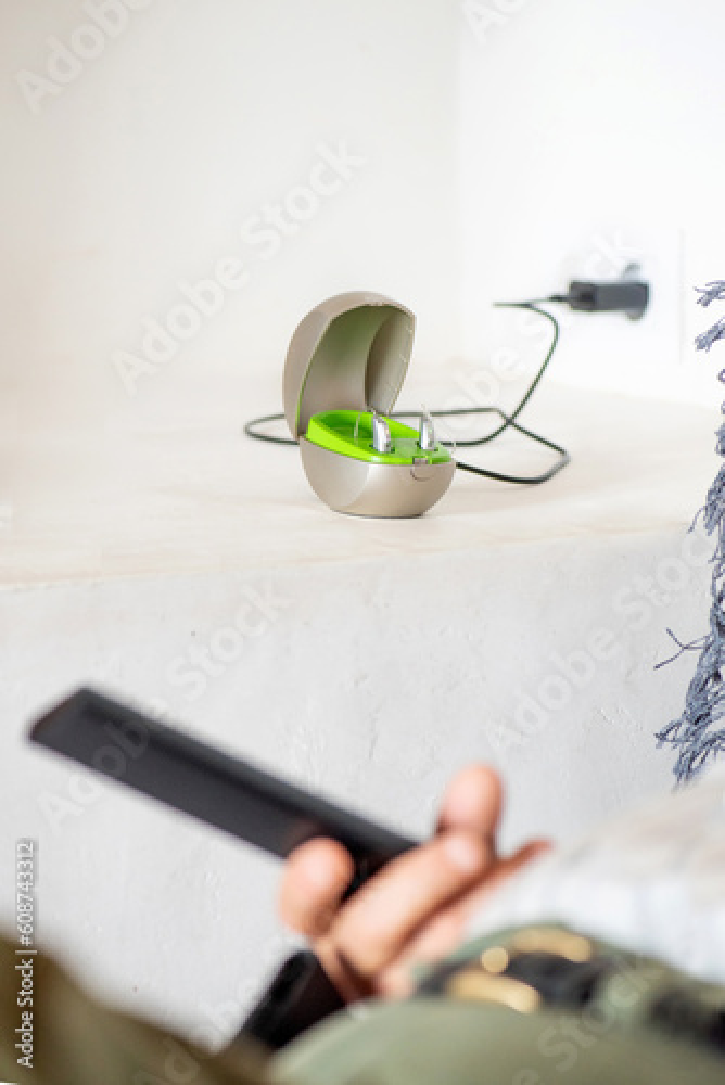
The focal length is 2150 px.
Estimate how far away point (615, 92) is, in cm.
148.7
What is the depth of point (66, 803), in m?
0.88
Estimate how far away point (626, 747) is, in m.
0.99
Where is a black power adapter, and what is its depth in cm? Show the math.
Position in the image: (608, 298)
Opposite edges: (561, 298), (647, 298)
Apparent size = 647 - 561 = 86 px
Real size ≈ 6.0 cm
Depth = focal length × real size / apparent size = 2150 × 6.0 / 86 = 150.0 cm
